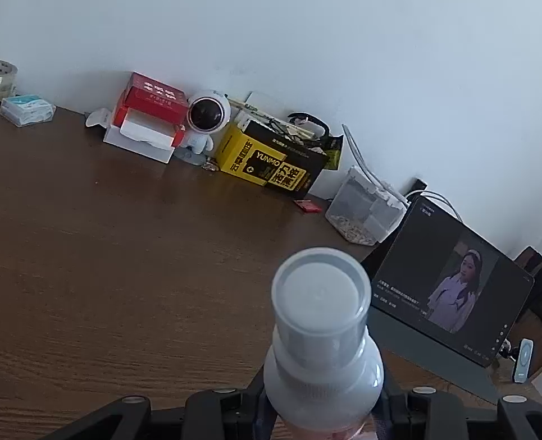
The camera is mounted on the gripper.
Q: Give me the depth of the yellow-black box at (x=270, y=164).
A: 80.4 cm
Q: I want to know how far the red-white box at (x=146, y=119) is from the camera.
A: 64.4 cm
Q: Can you tell how far the brown table at (x=34, y=265) is from the camera?
A: 34.6 cm
Q: How far apart are the tablet playing video at (x=450, y=287) and the translucent grey cap at (x=320, y=296) in real space, point to point?
A: 63.2 cm
Q: Where along the depth axis is the translucent grey cap at (x=320, y=296), counting from the camera?
A: 8.4 cm
Q: How far into the scene is the tablet playing video at (x=450, y=287), counting from the camera?
A: 64.1 cm
